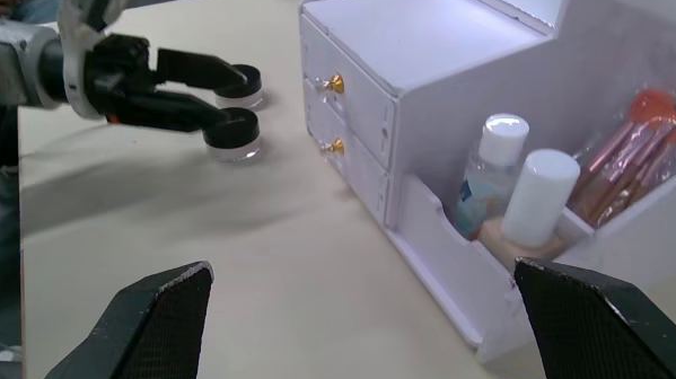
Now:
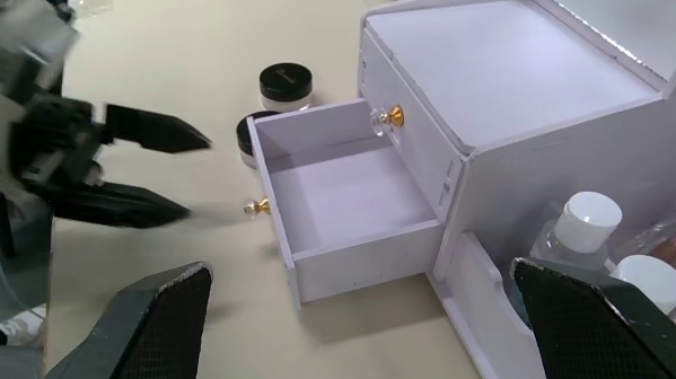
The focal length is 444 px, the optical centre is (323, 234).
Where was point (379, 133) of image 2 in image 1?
[324, 100]
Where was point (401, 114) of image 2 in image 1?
[341, 81]
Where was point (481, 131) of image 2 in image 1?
[407, 77]
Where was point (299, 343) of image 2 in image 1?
[269, 295]
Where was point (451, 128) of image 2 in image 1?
[382, 76]
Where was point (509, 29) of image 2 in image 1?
[427, 5]
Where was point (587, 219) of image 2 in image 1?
[501, 132]
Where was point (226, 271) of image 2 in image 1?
[194, 242]
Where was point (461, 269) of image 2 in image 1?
[407, 208]
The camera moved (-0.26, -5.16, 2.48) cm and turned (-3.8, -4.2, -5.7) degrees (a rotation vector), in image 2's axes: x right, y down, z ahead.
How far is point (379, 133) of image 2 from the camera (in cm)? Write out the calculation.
Match in image 1: (324, 100)
Lens distortion: small
Corrected for the turn = (324, 100) rotated by (3.8, 4.2, 5.7) degrees = (372, 69)
Disparity in y = 69 - 133 = -64 px
Pixels from centre = 69 - 234 = -165 px
Depth = (focal length × move down - pixels from centre × move ahead) / disparity = (444 × (-5.16) - (-165) × 2.48) / (-64) = (-2291.04 - (-409.2)) / (-64) = -1881.84 / (-64) = 29.4 cm
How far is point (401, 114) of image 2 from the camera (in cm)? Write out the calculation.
Match in image 1: (341, 81)
Lens distortion: small
Corrected for the turn = (341, 81) rotated by (3.8, 4.2, 5.7) degrees = (392, 50)
Disparity in y = 50 - 114 = -64 px
Pixels from centre = 50 - 234 = -184 px
Depth = (focal length × move down - pixels from centre × move ahead) / disparity = (444 × (-5.16) - (-184) × 2.48) / (-64) = (-2291.04 - (-456.32)) / (-64) = -1834.72 / (-64) = 28.7 cm
